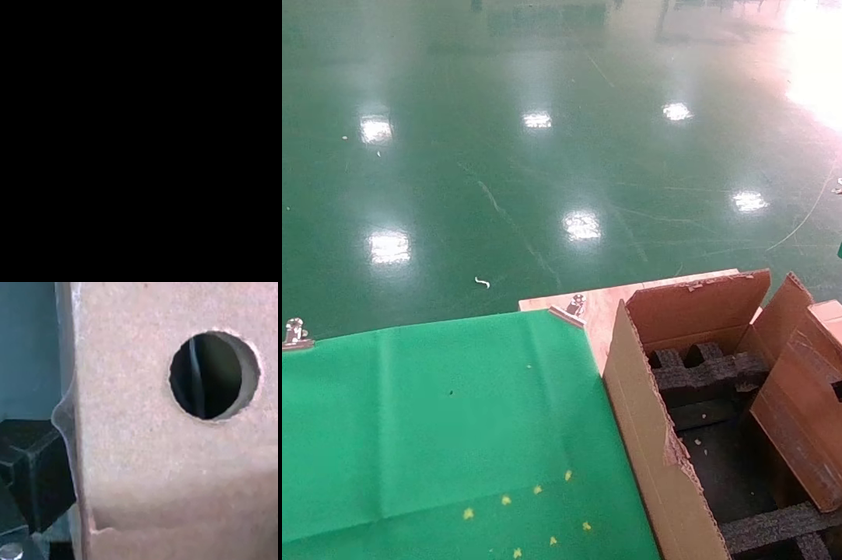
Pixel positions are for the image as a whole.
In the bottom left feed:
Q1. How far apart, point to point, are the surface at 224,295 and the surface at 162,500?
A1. Roughly 5 cm.

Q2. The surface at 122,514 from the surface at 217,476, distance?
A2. Roughly 2 cm.

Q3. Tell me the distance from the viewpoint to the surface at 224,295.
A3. Roughly 12 cm.

